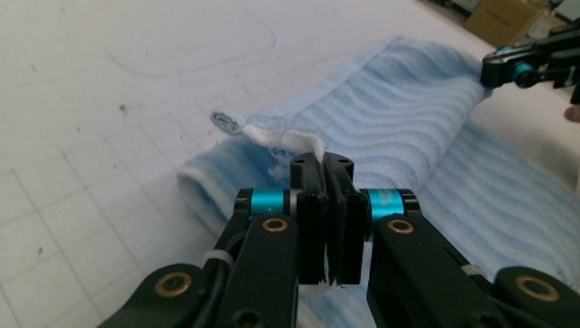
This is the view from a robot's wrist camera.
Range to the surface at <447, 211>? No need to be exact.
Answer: About 0.20 m.
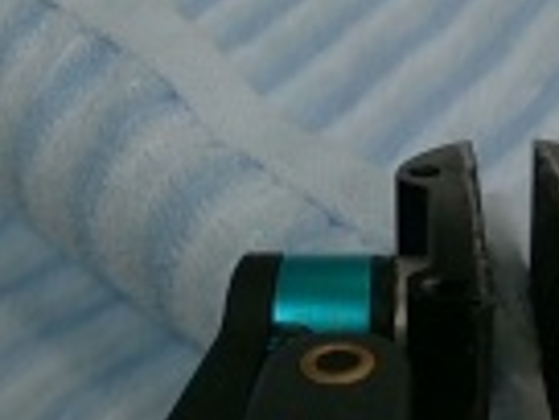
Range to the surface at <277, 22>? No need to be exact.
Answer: About 0.24 m.
